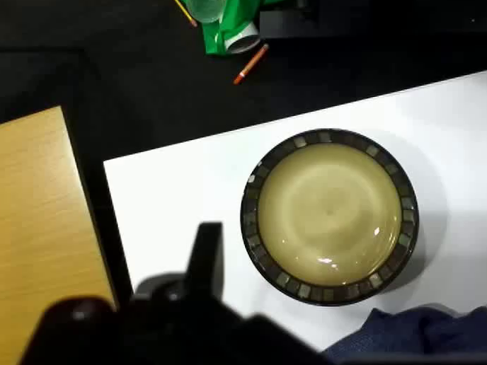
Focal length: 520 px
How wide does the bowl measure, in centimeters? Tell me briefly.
Close to 20.6 centimeters.

